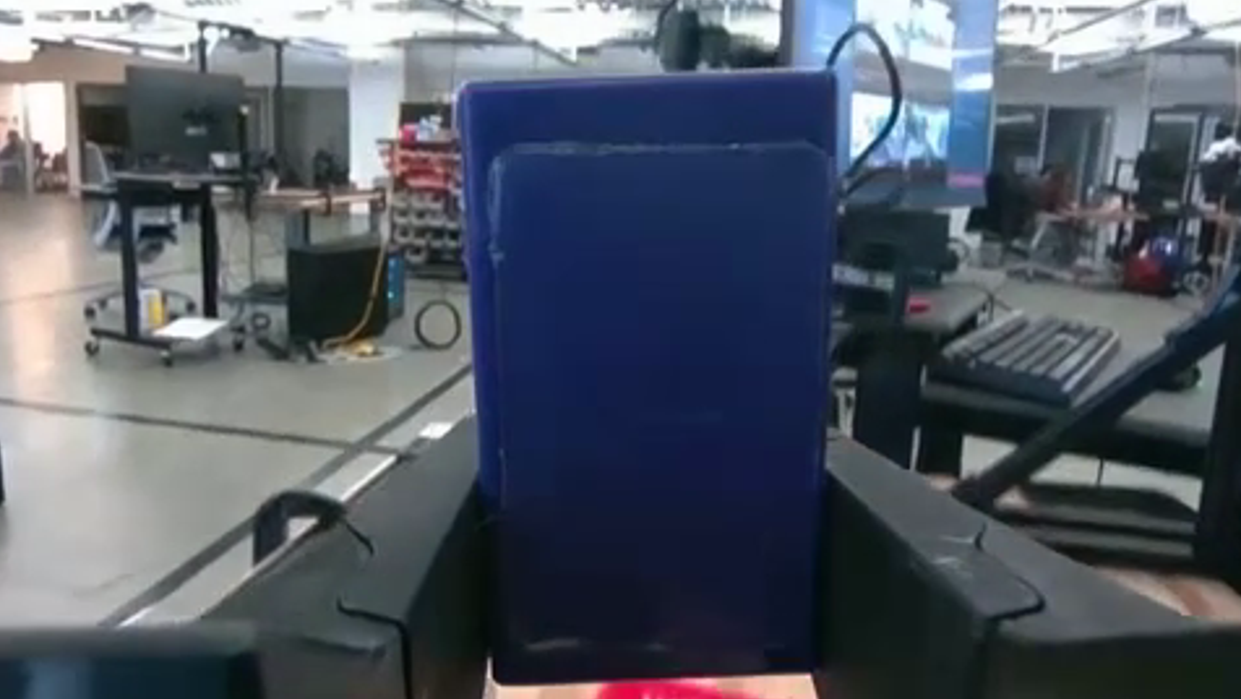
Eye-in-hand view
Question: Quick check: the blue block wider than 3.1 inches? Answer yes or no.
Answer: No

Question: Can you tell how far the blue block is from the camera?
Answer: Around 3.1 inches

Question: How long is it, the blue block?
Answer: Around 2.3 inches

